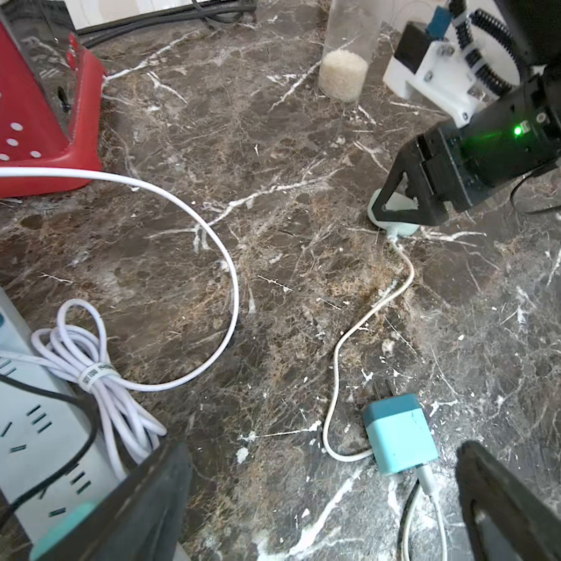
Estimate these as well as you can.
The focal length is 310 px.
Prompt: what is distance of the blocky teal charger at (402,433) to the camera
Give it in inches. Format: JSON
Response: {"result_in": 8.9}

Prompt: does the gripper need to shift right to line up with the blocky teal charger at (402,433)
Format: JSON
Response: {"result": true}

